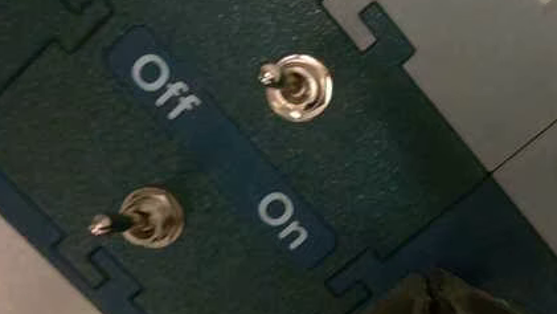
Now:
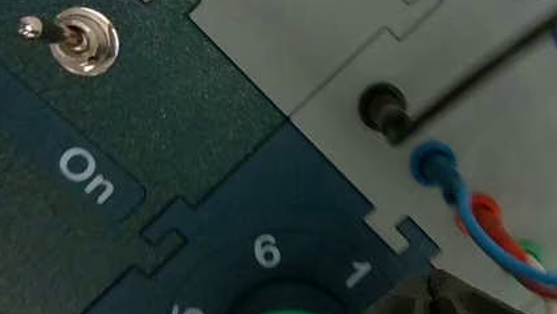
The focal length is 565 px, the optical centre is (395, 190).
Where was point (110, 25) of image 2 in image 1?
[326, 73]
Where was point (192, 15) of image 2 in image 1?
[405, 65]
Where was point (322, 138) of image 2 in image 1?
[522, 197]
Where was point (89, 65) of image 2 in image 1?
[301, 112]
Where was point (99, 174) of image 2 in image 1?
[295, 220]
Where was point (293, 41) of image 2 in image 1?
[504, 95]
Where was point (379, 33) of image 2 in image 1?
out of view
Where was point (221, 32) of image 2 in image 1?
[432, 83]
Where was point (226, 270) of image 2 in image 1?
out of view
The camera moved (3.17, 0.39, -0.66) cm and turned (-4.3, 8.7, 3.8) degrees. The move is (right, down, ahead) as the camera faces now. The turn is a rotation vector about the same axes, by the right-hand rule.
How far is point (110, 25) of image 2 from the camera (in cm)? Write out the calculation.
In image 1: (326, 73)
Lens distortion: small
Corrected for the turn = (326, 73) rotated by (4.3, -8.7, -3.8) degrees = (225, 31)
Parallax in x = 225 - 110 = 115 px
Pixels from centre = 225 - 395 = -170 px
Depth = (focal length × move right - pixels from centre × move ahead) / parallax = (565 × 3.17 - (-170) × (-0.66)) / 115 = (1791.05 - 112.2) / 115 = 1678.85 / 115 = 14.6 cm
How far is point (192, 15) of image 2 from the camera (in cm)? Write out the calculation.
In image 1: (405, 65)
Lens distortion: small
Corrected for the turn = (405, 65) rotated by (4.3, -8.7, -3.8) degrees = (308, 21)
Parallax in x = 308 - 192 = 116 px
Pixels from centre = 308 - 395 = -87 px
Depth = (focal length × move right - pixels from centre × move ahead) / parallax = (565 × 3.17 - (-87) × (-0.66)) / 116 = (1791.05 - 57.42) / 116 = 1733.63 / 116 = 14.9 cm
